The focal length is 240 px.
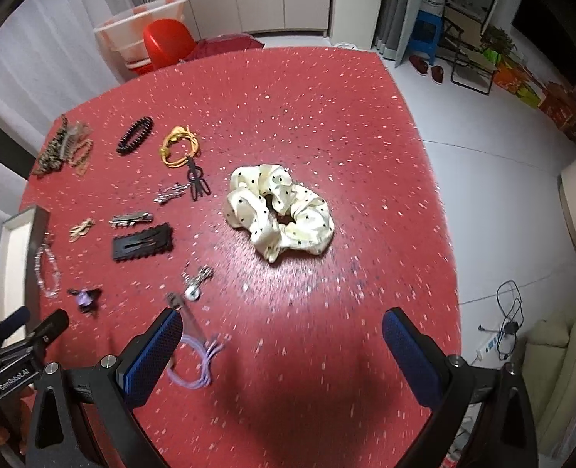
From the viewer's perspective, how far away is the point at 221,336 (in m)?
0.192

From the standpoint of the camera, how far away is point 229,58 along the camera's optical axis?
319mm

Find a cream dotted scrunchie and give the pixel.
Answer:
(278,210)

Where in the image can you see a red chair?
[168, 44]

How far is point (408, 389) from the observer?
17.1cm

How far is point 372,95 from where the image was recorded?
0.281 m

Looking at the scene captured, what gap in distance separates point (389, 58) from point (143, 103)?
5.066ft

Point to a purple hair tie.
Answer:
(195, 365)

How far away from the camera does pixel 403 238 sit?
0.712 feet

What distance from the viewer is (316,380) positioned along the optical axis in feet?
0.588

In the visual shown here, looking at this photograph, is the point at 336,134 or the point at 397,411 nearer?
the point at 397,411

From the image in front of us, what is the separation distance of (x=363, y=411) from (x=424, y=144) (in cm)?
112.9

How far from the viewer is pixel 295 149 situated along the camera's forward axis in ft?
0.818

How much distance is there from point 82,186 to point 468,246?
1.199 m

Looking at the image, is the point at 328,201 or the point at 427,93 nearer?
the point at 328,201

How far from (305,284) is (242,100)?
0.247m

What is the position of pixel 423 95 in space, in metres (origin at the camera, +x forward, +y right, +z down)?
(1.050, 0.797, -0.818)

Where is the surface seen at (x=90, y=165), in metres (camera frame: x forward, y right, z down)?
(0.260, -0.301, -0.109)

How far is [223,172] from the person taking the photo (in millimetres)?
242

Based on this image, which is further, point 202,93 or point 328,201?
point 202,93
